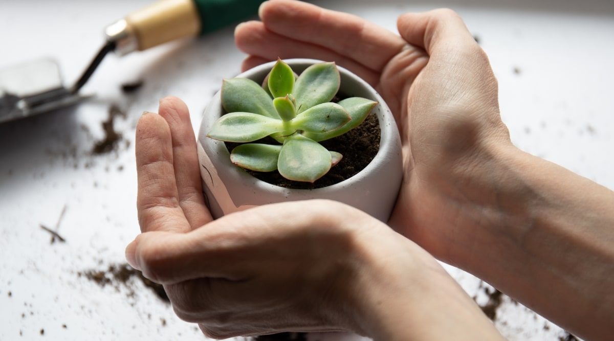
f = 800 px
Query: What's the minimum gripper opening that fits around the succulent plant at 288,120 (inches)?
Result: My estimate is 3.0 in.
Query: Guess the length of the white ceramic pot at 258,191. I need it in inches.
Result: 3.7 in.
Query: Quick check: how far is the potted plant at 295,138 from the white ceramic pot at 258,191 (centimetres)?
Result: Around 3.0 cm, point to point.
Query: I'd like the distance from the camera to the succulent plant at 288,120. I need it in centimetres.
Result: 36.8 cm or so.
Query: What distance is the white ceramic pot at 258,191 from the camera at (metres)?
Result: Close to 0.364 m.
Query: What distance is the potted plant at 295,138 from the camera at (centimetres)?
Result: It's about 37.1 cm away.
